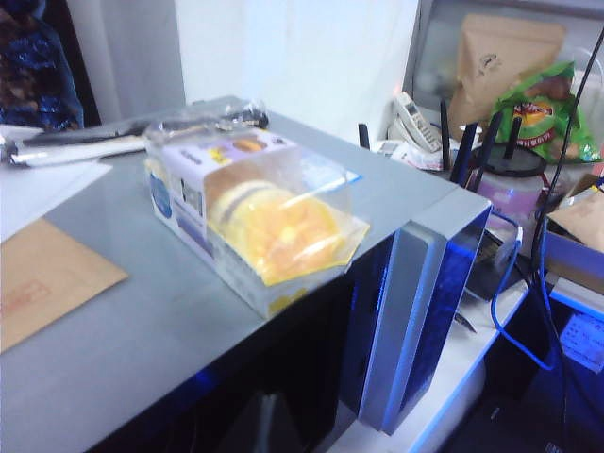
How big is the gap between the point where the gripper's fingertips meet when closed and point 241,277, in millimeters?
122

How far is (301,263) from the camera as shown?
20.2 centimetres

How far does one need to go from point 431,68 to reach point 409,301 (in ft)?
3.167

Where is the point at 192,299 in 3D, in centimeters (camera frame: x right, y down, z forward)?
(-6.1, 3.8, 22.3)

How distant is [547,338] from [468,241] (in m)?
0.459

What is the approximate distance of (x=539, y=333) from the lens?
689 millimetres

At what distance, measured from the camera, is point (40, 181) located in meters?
0.305

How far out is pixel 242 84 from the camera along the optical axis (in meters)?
0.642

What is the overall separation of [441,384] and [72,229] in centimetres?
44.0

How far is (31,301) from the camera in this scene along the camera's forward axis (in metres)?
0.212

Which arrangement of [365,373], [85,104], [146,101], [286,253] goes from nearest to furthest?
[286,253] < [365,373] < [85,104] < [146,101]

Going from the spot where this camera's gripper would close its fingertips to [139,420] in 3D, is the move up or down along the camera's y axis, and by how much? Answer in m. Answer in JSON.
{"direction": "down", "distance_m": 0.039}

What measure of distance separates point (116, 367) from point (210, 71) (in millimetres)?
491

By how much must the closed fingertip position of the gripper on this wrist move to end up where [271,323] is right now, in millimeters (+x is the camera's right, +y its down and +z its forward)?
(-11, 11, 125)

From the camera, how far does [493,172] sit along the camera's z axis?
30.96 inches

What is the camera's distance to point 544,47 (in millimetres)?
827

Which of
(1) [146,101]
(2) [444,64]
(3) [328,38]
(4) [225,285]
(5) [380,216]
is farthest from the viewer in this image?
(2) [444,64]

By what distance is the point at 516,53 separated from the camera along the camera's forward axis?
2.854 feet

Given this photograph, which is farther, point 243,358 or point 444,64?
point 444,64

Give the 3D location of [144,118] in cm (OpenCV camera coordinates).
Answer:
(-15.8, -10.4, 41.2)

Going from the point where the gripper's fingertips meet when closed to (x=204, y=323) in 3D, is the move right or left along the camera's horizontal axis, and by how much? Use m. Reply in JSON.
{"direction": "left", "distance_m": 0.043}

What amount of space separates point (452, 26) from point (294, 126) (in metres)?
0.823

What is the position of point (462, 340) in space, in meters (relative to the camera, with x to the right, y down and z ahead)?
(0.205, 0.152, 0.578)

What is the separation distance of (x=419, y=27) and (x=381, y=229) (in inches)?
38.19

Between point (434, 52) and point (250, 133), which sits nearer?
point (250, 133)

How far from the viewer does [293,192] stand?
0.227m
